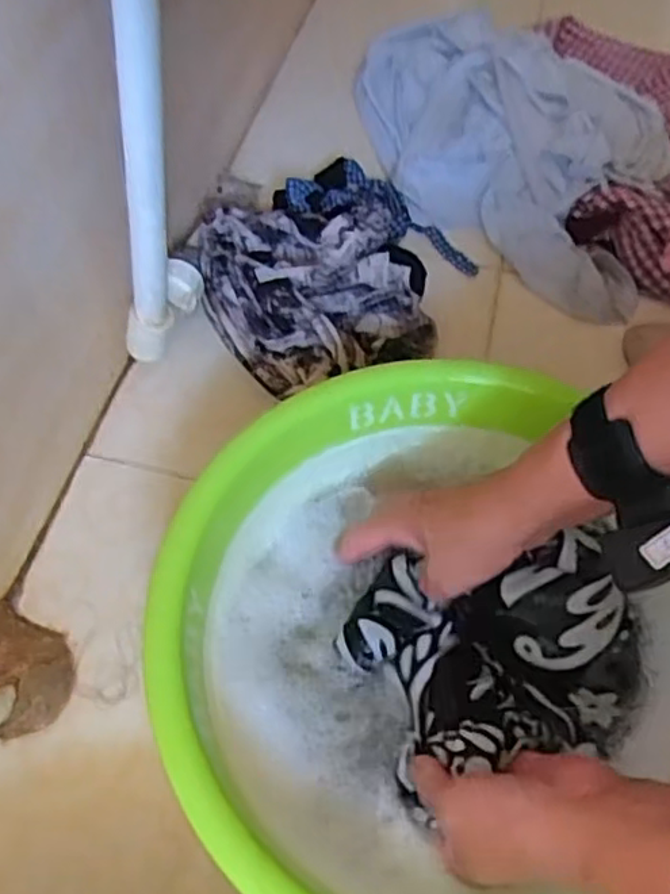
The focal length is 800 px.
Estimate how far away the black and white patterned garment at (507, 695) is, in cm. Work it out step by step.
Edge pixels: (336, 651), (601, 547)
True size ≈ 16.7 cm
Apparent size = sqrt((601 - 336)^2 + (651 - 547)^2) = 285 px
Depth = focal length * true size / apparent size = 800 * 16.7 / 285 = 46.9 cm
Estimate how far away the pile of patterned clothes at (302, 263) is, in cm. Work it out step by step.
Edge pixels: (215, 332), (416, 255)
True size ≈ 19.0 cm
Apparent size = sqrt((416 - 215)^2 + (332 - 255)^2) = 215 px
Depth = focal length * true size / apparent size = 800 * 19.0 / 215 = 70.7 cm
